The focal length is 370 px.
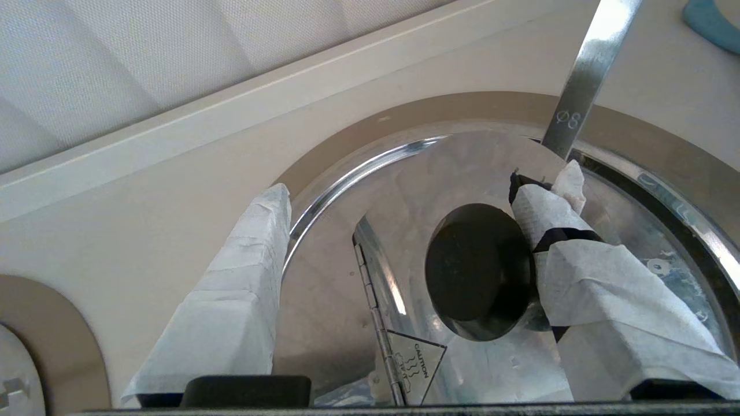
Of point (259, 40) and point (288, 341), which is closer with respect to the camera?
point (288, 341)

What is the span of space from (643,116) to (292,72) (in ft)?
0.745

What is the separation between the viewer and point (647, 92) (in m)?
0.231

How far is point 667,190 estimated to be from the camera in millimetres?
193

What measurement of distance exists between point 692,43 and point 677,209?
13.7cm

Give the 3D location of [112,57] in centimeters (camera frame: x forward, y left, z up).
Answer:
(24.0, 17.0, 9.9)

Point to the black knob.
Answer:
(477,272)

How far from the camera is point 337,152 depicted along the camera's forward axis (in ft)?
0.796

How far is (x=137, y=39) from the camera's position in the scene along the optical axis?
0.235 meters

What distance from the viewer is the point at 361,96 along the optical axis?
269 mm

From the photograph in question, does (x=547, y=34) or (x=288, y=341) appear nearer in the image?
(x=288, y=341)

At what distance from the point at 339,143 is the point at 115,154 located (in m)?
0.164

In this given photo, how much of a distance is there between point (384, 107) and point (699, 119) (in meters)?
0.190

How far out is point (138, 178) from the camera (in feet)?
0.897

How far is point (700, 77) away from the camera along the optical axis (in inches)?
9.08

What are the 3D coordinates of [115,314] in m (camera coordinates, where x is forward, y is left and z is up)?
(0.220, 0.153, -0.063)

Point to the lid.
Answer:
(404, 190)

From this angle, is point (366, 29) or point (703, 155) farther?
point (366, 29)

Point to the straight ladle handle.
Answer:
(590, 69)

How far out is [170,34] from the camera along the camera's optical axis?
239mm
